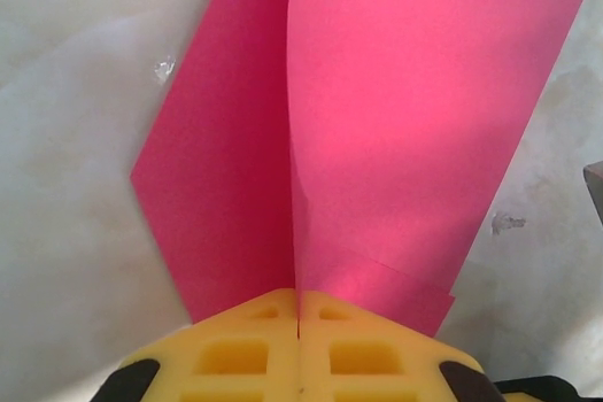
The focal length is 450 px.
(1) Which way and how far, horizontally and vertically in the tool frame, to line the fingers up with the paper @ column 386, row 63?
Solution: Right 2 cm, up 4 cm.
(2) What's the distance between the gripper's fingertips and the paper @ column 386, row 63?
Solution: 6 cm.
